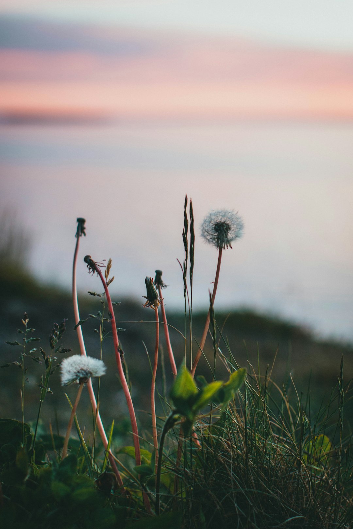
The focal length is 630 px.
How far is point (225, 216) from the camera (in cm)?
68.9
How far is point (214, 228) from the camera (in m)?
0.672
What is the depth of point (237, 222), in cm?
68.6
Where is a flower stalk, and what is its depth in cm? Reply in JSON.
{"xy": [83, 348], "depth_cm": 61.9}
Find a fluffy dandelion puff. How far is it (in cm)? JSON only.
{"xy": [80, 369], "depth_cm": 57.3}
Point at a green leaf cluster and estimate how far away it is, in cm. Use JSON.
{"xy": [202, 395], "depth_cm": 49.8}
